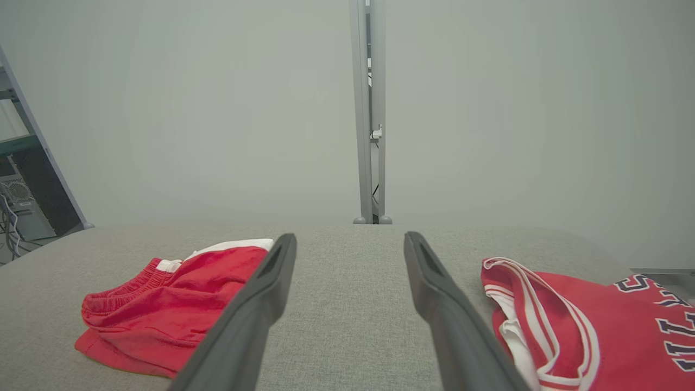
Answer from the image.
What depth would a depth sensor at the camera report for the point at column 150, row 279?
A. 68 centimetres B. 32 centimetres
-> B
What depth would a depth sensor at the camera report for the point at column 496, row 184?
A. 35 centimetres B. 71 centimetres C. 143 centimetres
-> B
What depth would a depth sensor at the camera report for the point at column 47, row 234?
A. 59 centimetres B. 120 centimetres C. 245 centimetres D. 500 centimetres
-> B
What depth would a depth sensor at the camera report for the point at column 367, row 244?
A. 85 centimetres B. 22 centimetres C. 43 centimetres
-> C
